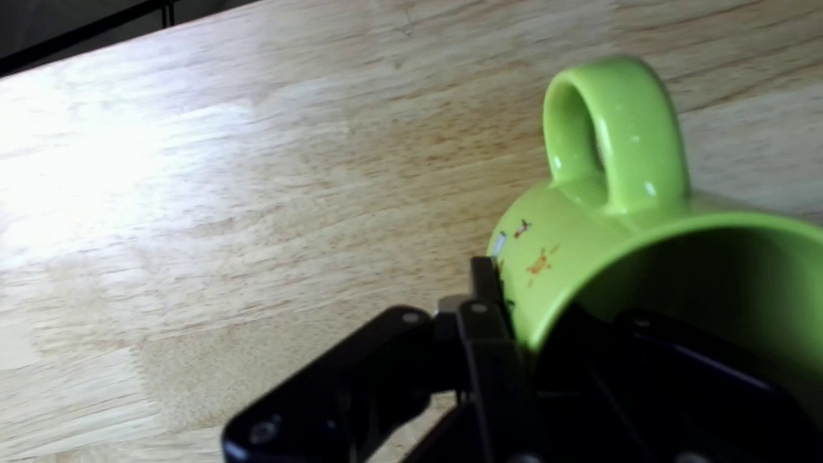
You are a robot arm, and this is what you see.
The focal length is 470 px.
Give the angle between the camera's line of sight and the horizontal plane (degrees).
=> 78°
